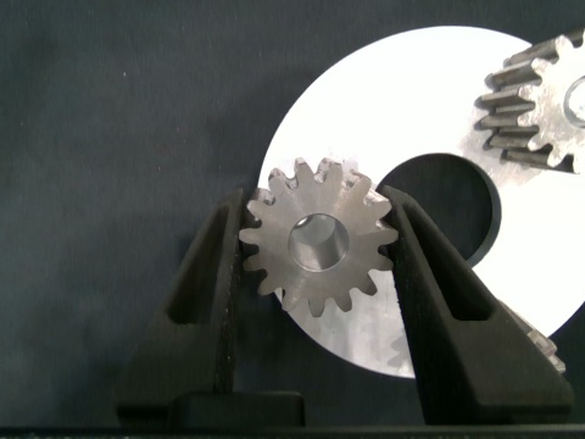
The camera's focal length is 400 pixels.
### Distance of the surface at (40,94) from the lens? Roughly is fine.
About 15 cm from the camera.

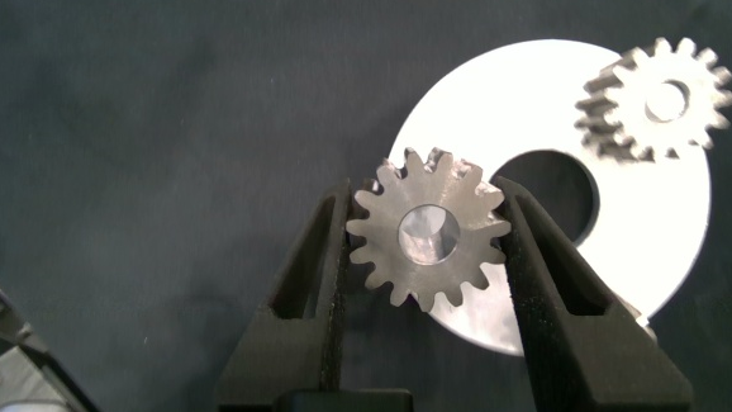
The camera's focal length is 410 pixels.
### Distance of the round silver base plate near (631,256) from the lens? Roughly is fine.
About 17 cm from the camera.

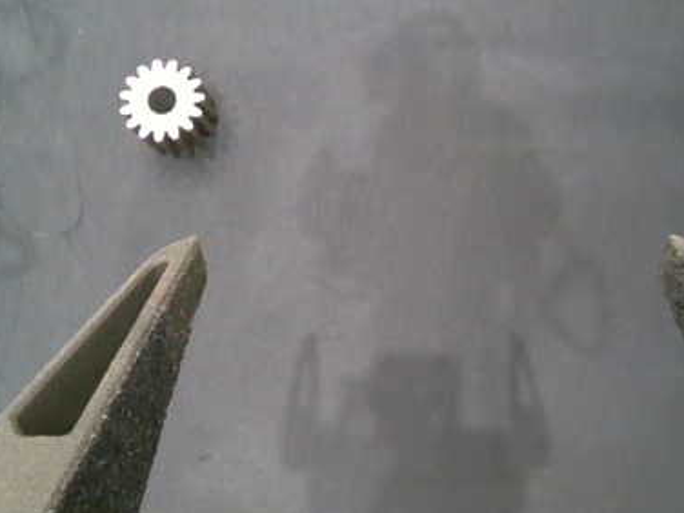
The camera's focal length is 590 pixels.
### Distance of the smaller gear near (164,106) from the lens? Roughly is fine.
About 31 cm from the camera.

